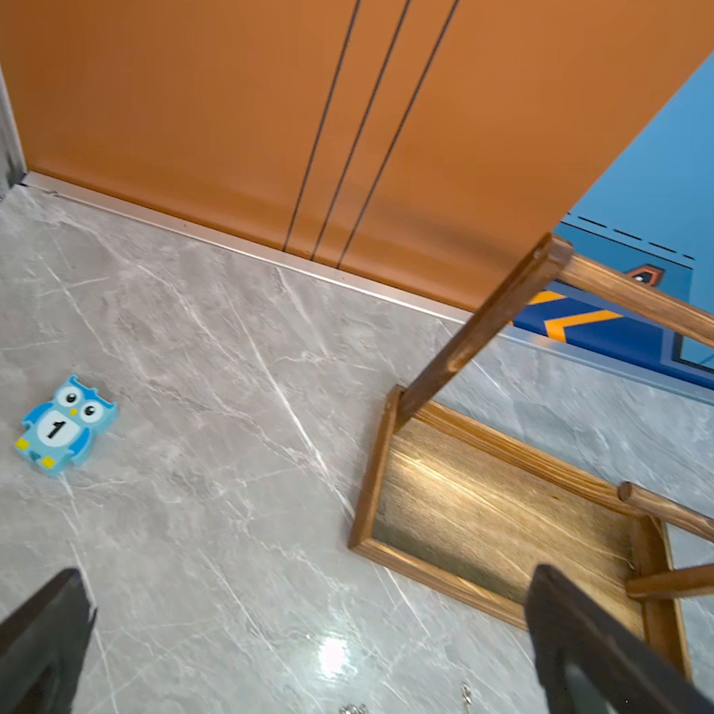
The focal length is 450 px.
How far must I translate sideways so my jaws align with the small blue owl toy? (Unit: mm)
199 mm left
How far must I translate sideways so my jaws align with the brown jewelry display stand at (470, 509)? (Unit: mm)
157 mm right
Determine if the end effector, advanced 200 mm along its pointing direction, would still be short of the brown jewelry display stand.
yes
